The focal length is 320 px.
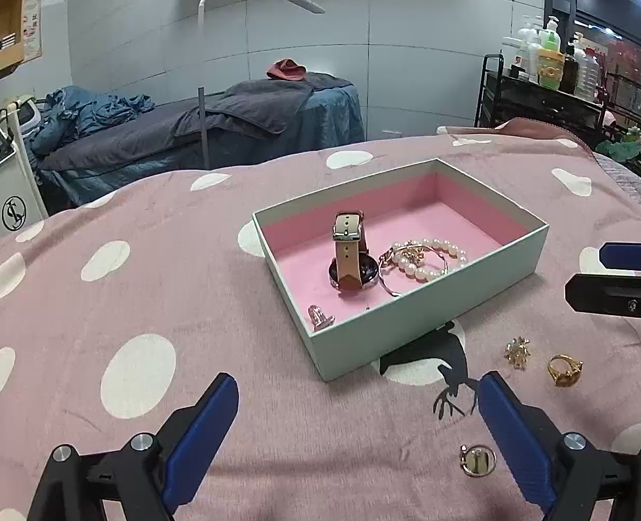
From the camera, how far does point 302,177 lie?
0.413 meters

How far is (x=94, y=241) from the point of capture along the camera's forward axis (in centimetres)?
34.7

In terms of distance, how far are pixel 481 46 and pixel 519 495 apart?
144.3 cm

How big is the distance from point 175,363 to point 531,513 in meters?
0.233

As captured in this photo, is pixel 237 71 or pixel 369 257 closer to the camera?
pixel 369 257

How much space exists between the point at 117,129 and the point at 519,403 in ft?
5.281

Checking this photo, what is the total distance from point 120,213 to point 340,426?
0.409 m

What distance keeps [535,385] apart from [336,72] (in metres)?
1.453

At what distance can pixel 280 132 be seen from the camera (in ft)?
2.698

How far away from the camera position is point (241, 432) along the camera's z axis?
15.8 cm

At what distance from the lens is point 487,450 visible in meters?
0.131

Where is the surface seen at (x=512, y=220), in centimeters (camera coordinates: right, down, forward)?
(16.1, -3.7, 23.6)

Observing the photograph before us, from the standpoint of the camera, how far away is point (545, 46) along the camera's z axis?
0.642m

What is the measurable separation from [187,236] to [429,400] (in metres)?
0.287

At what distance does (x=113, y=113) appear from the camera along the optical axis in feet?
4.127

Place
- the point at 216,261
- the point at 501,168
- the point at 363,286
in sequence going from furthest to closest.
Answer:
the point at 501,168 > the point at 216,261 > the point at 363,286

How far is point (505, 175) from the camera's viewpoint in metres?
0.356

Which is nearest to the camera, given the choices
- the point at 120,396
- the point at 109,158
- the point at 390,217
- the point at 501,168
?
the point at 120,396

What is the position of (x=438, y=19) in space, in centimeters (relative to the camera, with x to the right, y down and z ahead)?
(44.1, -100.7, 98.1)

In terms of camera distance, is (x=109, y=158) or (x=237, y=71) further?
(x=237, y=71)

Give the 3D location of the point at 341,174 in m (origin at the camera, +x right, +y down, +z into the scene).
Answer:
(0.026, -0.111, 0.402)

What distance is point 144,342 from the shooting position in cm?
21.6

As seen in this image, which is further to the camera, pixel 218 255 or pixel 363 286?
pixel 218 255
